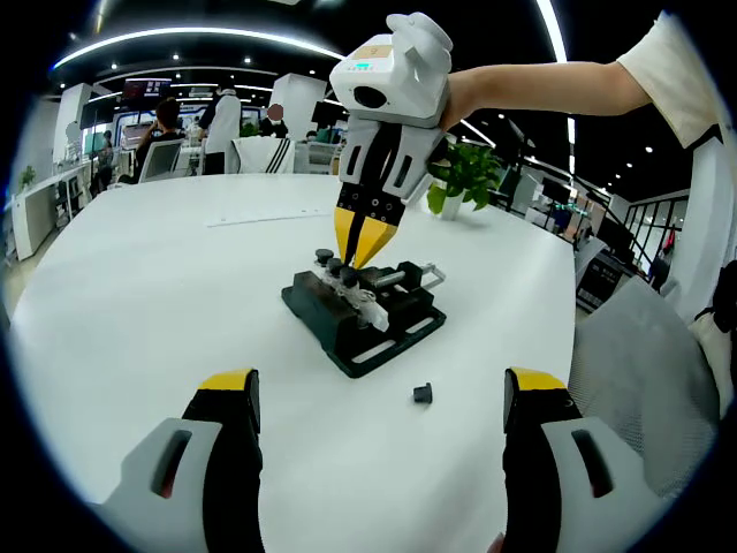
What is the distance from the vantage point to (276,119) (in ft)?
9.18

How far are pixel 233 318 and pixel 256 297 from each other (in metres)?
0.04

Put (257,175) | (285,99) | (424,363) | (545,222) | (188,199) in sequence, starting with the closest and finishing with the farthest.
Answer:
(424,363) → (188,199) → (257,175) → (285,99) → (545,222)

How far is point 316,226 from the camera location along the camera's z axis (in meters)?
0.49

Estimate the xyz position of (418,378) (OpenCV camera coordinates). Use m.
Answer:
(0.038, 0.102, 0.205)

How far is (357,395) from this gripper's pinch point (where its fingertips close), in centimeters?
7.8

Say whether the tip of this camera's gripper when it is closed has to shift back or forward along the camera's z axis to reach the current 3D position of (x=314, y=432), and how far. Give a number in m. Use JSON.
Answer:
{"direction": "forward", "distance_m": 0.023}

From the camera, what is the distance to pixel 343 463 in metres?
0.12

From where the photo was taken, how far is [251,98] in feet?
14.37

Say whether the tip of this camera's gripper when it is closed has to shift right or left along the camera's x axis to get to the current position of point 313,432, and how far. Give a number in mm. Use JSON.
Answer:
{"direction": "left", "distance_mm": 47}

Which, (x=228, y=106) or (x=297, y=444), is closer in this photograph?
(x=297, y=444)

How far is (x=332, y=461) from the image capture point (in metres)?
0.12

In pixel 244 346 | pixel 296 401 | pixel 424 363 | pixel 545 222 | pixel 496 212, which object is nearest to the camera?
pixel 296 401

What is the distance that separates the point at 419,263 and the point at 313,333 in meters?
0.27

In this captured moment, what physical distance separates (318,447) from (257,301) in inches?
6.89

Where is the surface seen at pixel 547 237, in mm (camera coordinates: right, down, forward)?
(1011, -175, 1182)

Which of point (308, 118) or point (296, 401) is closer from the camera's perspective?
point (296, 401)

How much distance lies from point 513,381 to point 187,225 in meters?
0.54

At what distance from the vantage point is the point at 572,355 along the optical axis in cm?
27.9

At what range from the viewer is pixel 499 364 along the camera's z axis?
237 millimetres

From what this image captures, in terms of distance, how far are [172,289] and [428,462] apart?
31.7cm

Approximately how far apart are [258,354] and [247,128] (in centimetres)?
278.3

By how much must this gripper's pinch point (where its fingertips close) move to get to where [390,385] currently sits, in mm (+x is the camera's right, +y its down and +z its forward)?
(9, 43, 78)

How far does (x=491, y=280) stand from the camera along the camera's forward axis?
1.460ft

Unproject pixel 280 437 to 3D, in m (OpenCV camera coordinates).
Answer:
(-0.066, 0.116, 0.127)

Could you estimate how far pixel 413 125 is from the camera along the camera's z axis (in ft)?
0.53

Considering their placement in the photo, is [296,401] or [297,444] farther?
[296,401]
